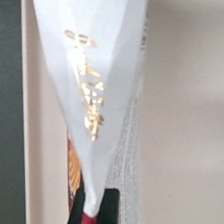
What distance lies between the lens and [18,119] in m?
0.29

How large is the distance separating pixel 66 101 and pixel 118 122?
18 millimetres

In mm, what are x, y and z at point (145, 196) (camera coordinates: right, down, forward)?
(24, 60, 293)

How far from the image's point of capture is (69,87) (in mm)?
125

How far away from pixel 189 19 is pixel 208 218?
0.14 meters

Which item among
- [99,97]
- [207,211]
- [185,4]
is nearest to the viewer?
[99,97]

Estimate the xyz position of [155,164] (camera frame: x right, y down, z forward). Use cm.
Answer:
(3.1, 3.6, 29.0)

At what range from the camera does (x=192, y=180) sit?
29.2cm

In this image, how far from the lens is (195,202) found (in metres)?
0.29

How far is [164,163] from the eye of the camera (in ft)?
0.95

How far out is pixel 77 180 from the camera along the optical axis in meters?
0.14

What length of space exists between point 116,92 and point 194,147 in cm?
17.5

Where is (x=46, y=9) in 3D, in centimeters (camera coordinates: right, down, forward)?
(-2.1, -3.2, 12.6)

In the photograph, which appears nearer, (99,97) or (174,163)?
(99,97)

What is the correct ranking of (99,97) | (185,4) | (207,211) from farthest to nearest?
(207,211) > (185,4) > (99,97)

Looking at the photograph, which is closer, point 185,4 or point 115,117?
point 115,117

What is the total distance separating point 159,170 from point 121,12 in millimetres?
185

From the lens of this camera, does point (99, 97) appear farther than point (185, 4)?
No

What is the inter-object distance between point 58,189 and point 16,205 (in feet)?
0.11

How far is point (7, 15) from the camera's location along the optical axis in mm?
279

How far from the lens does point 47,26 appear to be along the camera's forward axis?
0.13 metres

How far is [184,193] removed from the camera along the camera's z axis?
0.962ft

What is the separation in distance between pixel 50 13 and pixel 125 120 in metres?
0.04
